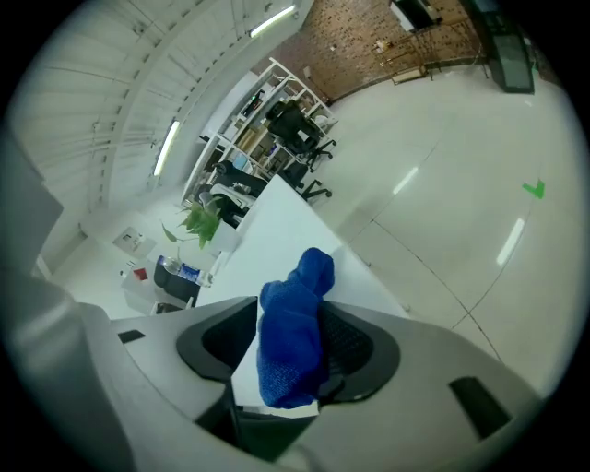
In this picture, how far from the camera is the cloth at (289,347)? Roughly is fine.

Roughly 7 centimeters.

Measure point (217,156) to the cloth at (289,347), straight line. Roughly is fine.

Roughly 678 centimeters.

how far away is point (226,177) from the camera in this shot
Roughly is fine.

Roughly 131 centimeters.

